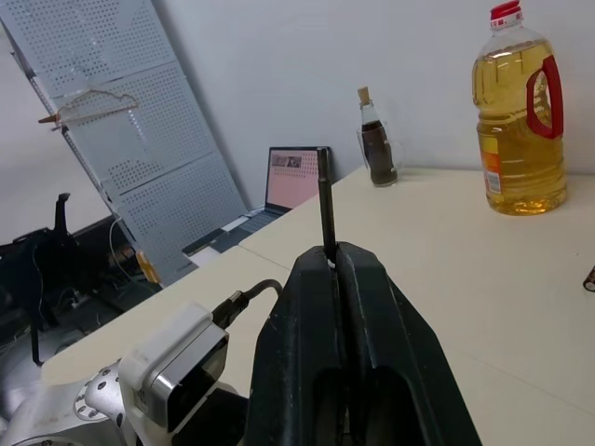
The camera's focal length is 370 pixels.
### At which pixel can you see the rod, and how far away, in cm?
(x=326, y=200), 10.1 cm

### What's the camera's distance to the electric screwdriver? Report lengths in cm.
I can't see the electric screwdriver here.

